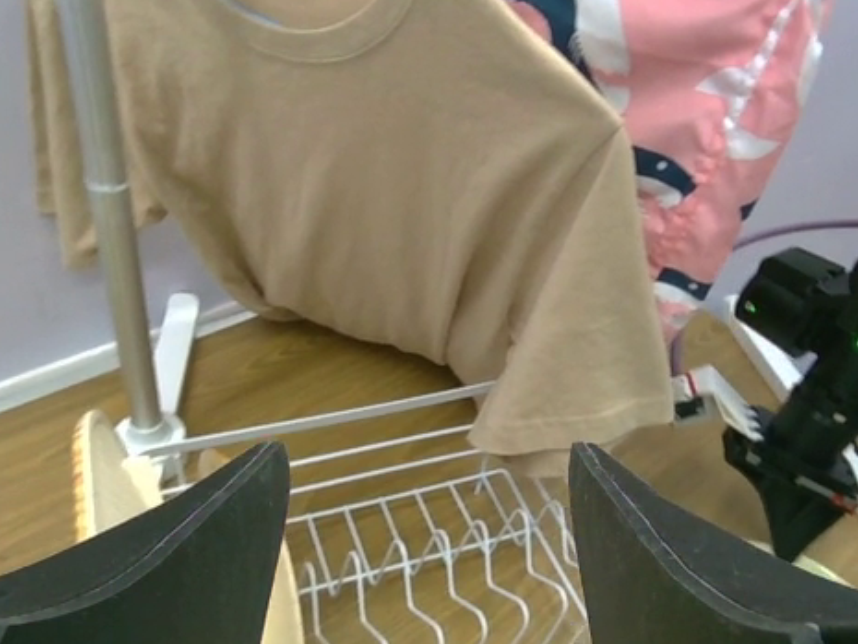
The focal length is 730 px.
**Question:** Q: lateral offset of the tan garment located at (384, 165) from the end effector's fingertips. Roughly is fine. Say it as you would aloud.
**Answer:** Left by four centimetres.

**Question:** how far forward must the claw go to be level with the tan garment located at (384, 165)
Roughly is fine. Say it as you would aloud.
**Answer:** Thirty-one centimetres.

